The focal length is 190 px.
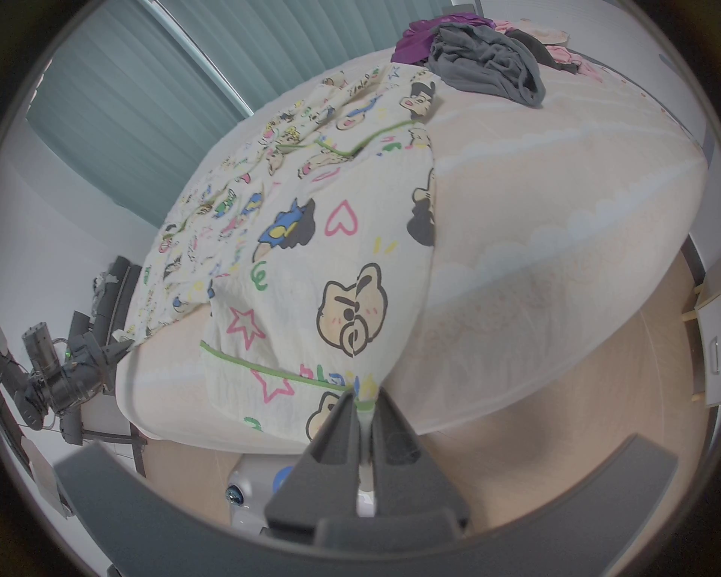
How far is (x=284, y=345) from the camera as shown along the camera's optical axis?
0.322ft

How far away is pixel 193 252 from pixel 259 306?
186 mm

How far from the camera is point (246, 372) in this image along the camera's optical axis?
0.091 m

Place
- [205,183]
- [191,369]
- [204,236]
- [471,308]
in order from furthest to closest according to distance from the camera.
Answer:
[205,183], [204,236], [191,369], [471,308]

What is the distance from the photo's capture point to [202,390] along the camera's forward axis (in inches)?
4.41

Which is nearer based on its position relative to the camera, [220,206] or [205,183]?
[220,206]

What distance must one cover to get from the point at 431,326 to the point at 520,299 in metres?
0.041

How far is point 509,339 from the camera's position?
0.066 meters

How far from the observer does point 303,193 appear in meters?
0.129

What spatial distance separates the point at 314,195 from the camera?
122 millimetres

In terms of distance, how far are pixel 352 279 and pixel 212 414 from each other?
143 millimetres

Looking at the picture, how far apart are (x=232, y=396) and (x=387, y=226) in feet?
0.413

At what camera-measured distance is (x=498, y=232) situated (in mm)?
78

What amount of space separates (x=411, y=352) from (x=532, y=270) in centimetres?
6.6

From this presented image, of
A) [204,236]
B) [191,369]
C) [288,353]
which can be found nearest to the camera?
[288,353]

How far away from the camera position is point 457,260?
80 millimetres

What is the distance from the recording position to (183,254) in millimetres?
218

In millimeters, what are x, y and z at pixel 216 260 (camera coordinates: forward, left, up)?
(158, 137, 27)

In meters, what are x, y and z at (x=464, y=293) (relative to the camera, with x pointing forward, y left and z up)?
(0.074, -0.043, -0.002)

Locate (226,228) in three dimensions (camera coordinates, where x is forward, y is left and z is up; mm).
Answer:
(179, 144, 64)

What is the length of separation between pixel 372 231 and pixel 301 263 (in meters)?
0.045

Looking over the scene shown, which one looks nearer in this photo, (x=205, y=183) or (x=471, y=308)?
(x=471, y=308)

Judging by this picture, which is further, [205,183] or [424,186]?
[205,183]
